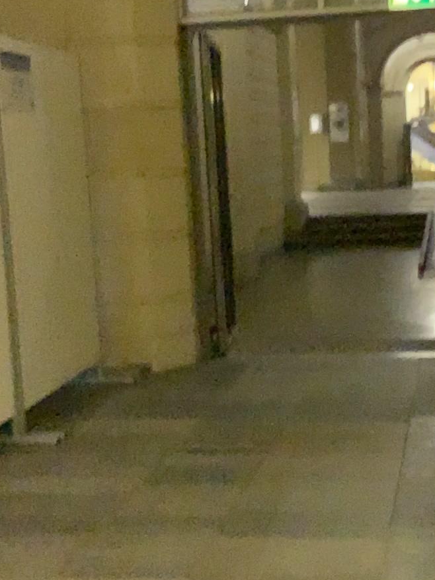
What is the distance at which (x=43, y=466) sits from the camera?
4.63 meters

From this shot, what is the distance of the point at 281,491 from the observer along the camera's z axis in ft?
13.5

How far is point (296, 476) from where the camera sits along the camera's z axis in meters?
4.29

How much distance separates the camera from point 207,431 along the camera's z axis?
500 cm
